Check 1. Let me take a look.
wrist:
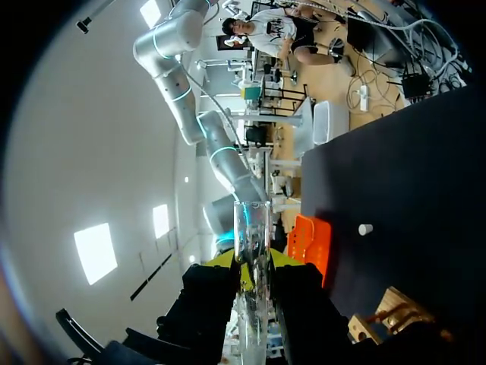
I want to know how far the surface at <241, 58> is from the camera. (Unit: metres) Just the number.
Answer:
3.37
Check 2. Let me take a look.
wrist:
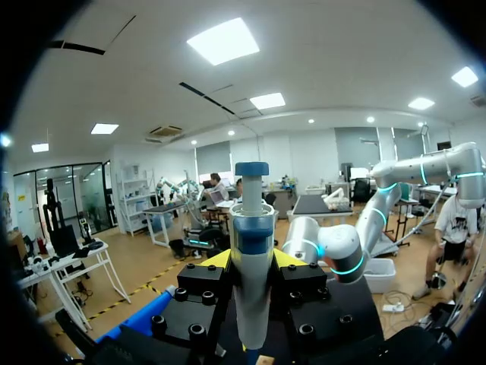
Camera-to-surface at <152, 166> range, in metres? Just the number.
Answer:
4.54
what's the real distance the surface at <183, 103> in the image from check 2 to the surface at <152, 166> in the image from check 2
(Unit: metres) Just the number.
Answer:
3.08
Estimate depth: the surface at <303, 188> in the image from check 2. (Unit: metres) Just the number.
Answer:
5.08
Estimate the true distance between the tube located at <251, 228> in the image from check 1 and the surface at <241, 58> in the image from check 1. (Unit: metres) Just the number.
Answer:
4.92
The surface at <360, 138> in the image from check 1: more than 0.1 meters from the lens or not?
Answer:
yes
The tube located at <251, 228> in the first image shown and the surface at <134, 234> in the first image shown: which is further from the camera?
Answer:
surface at <134, 234> in the first image shown
